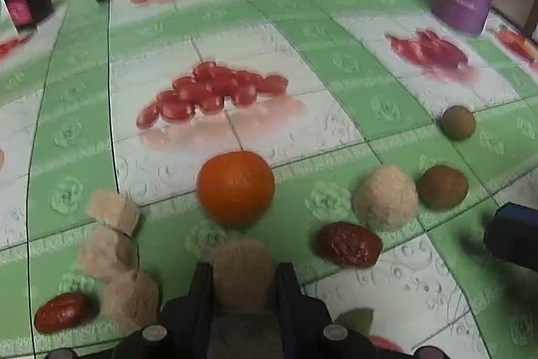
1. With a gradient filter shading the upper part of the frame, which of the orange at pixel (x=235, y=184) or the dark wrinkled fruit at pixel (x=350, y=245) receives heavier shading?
The orange
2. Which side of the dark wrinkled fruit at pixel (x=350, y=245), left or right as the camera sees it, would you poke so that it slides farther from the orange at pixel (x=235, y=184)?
Left
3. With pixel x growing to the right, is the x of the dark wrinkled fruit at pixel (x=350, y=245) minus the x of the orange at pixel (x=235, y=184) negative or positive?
Positive
